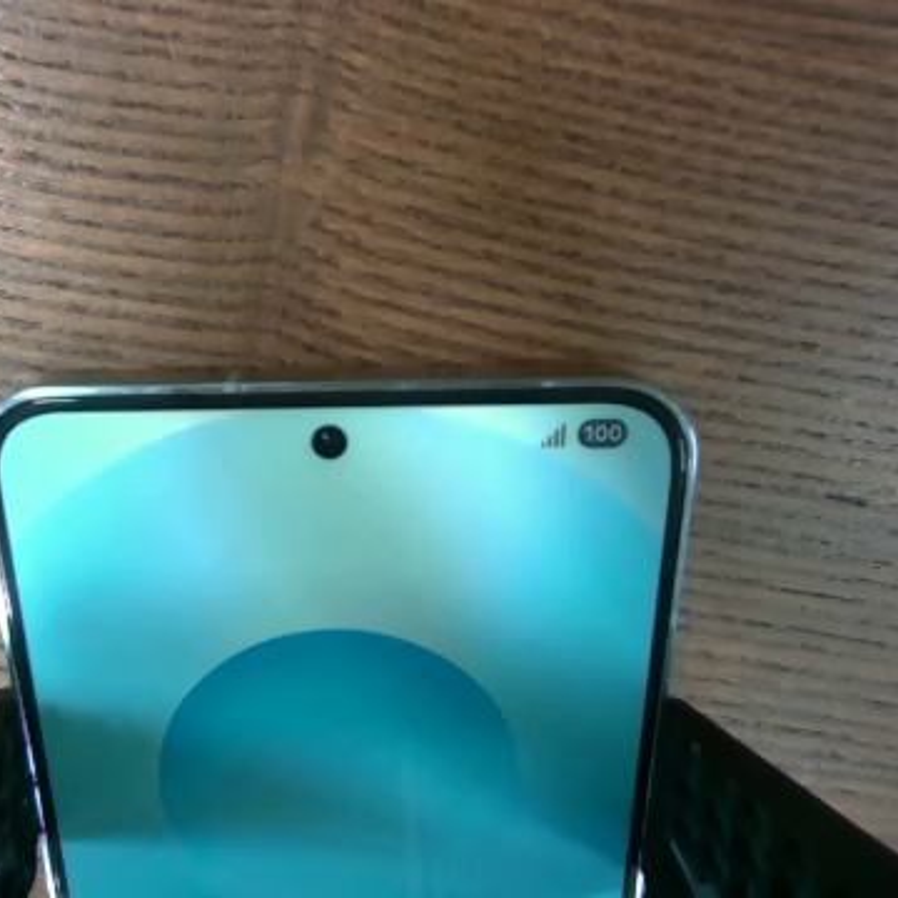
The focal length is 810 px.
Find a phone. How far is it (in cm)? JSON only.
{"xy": [337, 574], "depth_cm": 8.3}
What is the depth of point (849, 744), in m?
0.099
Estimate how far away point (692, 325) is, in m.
0.084
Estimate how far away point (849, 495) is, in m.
0.090
